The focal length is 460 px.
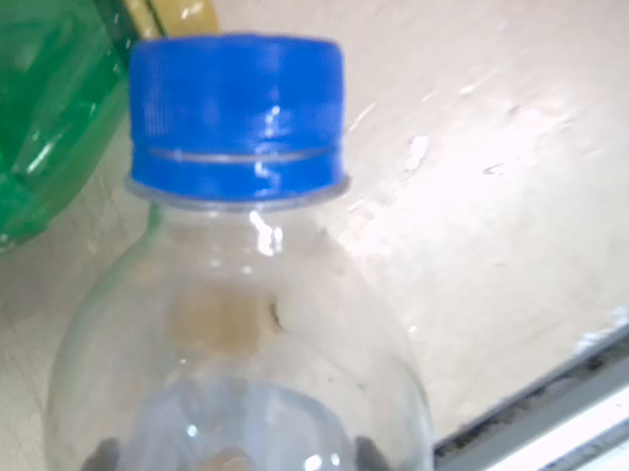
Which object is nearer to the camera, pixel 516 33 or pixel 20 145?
pixel 20 145

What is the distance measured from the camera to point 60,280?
5.22 inches

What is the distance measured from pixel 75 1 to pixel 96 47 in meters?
0.012

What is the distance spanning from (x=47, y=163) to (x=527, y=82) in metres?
0.131

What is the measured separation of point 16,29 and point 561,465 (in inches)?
8.26

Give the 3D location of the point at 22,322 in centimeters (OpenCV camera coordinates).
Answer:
(-9.3, 2.6, 13.4)

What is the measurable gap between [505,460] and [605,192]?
90 mm

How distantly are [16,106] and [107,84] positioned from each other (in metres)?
0.021

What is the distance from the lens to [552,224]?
0.500 ft

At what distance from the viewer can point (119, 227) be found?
0.131 m

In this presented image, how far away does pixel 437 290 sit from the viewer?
153 mm

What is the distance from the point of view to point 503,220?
0.491 ft

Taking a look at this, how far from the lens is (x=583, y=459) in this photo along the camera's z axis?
181 millimetres

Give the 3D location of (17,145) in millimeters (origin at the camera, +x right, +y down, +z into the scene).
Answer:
(-66, -18, 90)

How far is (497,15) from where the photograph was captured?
5.28 inches

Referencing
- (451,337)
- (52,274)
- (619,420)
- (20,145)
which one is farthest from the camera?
(619,420)

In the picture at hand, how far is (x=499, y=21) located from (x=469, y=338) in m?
0.090

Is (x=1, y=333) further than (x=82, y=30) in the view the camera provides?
Yes

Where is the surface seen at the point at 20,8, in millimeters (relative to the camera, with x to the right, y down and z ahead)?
(-67, -49, 91)

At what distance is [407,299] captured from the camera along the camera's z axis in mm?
152

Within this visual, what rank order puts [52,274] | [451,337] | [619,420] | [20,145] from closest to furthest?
[20,145], [52,274], [451,337], [619,420]

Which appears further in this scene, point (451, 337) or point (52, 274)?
point (451, 337)

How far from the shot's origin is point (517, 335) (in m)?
0.160
